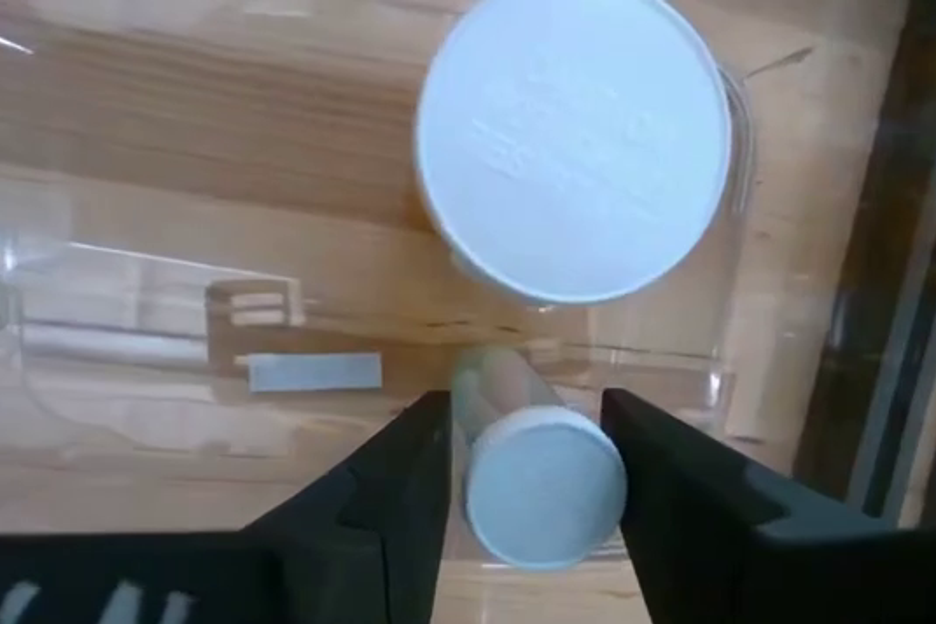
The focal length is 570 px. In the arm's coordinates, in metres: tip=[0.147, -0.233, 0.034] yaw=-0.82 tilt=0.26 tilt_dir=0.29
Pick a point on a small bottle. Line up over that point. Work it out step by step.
Small bottle: at (536, 476)
Going straight down, the gripper lands at: (535, 409)
Error right in the image: about -0.005 m
Error up in the image: about -0.002 m
Image right, in the arm's axes = (cos(yaw), sin(yaw)) = (cos(-0.82), sin(-0.82)) = (0.682, -0.731)
Image up, in the arm's axes = (-sin(yaw), cos(yaw)) = (0.731, 0.682)
Move = error right * image right + error up * image up = -0.005 * (0.682, -0.731) + (-0.002) * (0.731, 0.682) = (-0.005, 0.002) m
Target = tip + move = (0.147, -0.233) + (-0.005, 0.002) = (0.142, -0.231) m
Length of the move = sqrt((-0.005)^2 + 0.002^2) = 0.005 m
Lined up before moving (within 0.02 m)? 0.005 < 0.02, so yes
